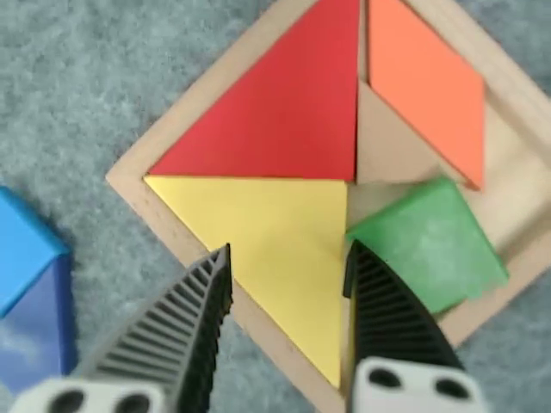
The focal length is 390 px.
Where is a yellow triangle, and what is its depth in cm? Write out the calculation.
Position in the image: (275, 233)
Edge pixels: (238, 285), (346, 188)
Size in pixels = sqrt((346 - 238)^2 + (285 - 188)^2) = 145 px
True size ≈ 4.9 cm
Distance = focal length * true size / size in pixels = 390 * 4.9 / 145 = 13.2 cm
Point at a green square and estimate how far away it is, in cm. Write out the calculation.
Position in the image: (430, 242)
Edge pixels: (394, 201), (457, 304)
Size in pixels = sqrt((457 - 394)^2 + (304 - 201)^2) = 121 px
True size ≈ 3.8 cm
Distance = focal length * true size / size in pixels = 390 * 3.8 / 121 = 12.2 cm
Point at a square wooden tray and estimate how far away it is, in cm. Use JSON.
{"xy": [123, 180], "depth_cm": 13.5}
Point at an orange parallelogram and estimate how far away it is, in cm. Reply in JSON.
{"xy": [426, 77], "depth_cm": 12.3}
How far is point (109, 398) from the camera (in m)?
0.068
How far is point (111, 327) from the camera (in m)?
0.145
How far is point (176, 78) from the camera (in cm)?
13.9
